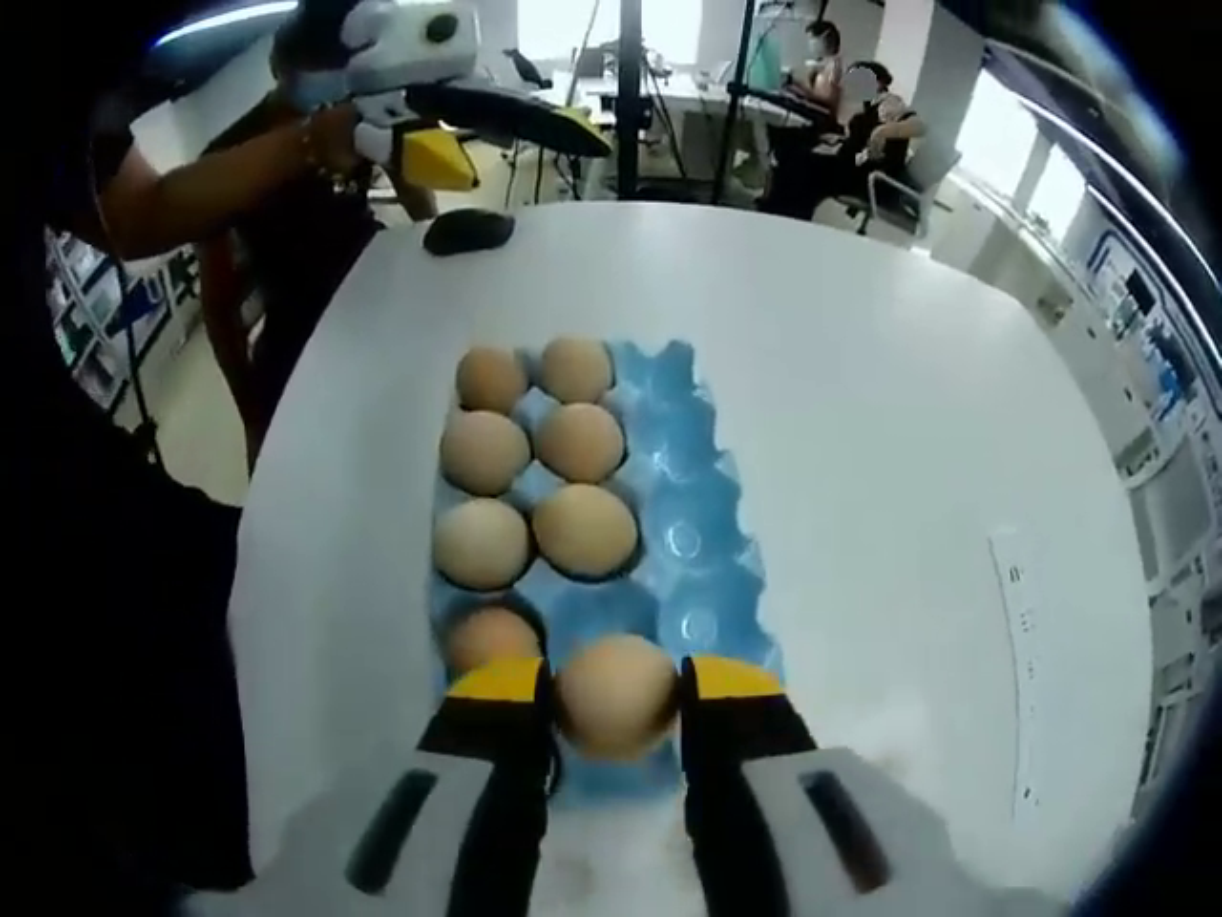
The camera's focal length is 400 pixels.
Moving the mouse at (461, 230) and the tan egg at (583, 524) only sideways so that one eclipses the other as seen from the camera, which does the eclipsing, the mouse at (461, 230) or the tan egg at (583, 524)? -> The tan egg.
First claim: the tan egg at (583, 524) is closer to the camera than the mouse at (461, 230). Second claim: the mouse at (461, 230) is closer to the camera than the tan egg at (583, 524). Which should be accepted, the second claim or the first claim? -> The first claim.
